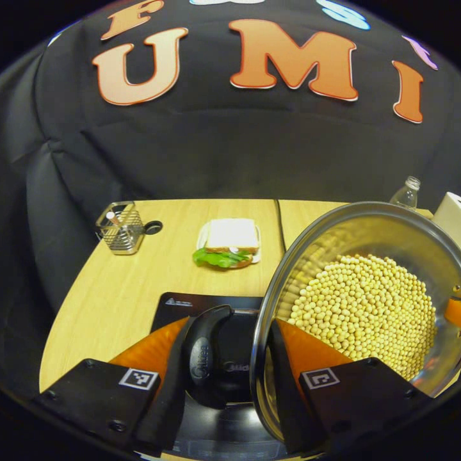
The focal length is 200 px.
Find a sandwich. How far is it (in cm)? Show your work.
Pixel: (230, 248)
Edges: (202, 243), (259, 243)
Apparent size = 259 - 202 = 57 px
Physical size ≈ 10.9 cm
Distance = focal length · physical size / apparent size = 200 · 10.9 / 57 = 38.2 cm
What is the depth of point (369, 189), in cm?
55.8
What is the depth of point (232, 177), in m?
0.588
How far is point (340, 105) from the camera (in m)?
0.387
